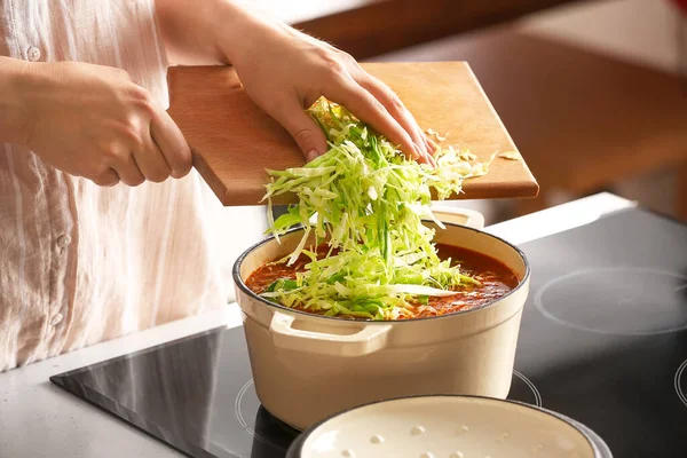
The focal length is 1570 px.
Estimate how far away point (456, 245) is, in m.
1.289
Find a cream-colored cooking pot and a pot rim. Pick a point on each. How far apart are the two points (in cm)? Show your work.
Cream-colored cooking pot: pixel (380, 349), depth ~ 110.8 cm
Pot rim: pixel (378, 321), depth ~ 109.7 cm
Offset in the image plane ~ 2.1 cm
Depth offset = 110.8 - 109.7 = 1.1 cm
Total distance = sqrt(offset in the image plane**2 + depth offset**2) = sqrt(2.1**2 + 1.1**2) = 2.4 cm
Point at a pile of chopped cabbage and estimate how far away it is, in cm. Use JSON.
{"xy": [366, 224], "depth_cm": 120.8}
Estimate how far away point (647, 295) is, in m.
1.437
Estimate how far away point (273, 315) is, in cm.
112.1
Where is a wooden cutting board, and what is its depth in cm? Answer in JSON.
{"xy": [267, 144], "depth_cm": 126.5}
